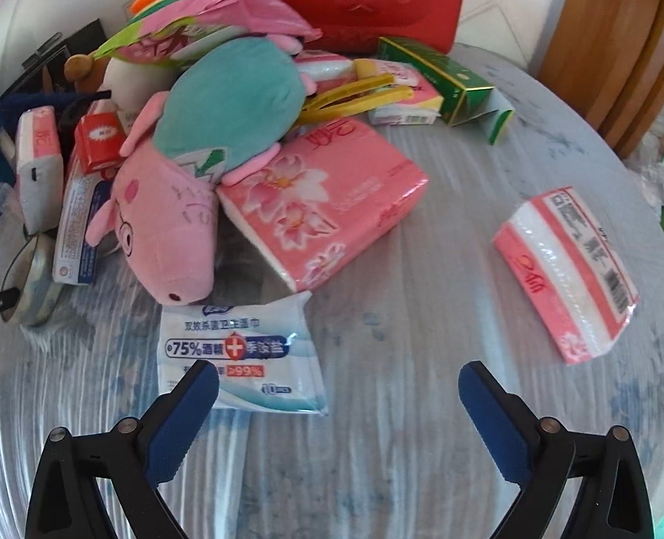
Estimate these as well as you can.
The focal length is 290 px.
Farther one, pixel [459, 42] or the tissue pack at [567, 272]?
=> pixel [459, 42]
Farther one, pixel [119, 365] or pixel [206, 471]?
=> pixel [119, 365]
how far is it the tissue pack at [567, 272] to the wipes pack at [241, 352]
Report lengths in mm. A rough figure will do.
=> 204
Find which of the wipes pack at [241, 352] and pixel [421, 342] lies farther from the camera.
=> pixel [421, 342]
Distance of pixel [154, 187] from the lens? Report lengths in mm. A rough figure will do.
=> 143
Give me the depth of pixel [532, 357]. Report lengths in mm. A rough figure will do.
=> 164
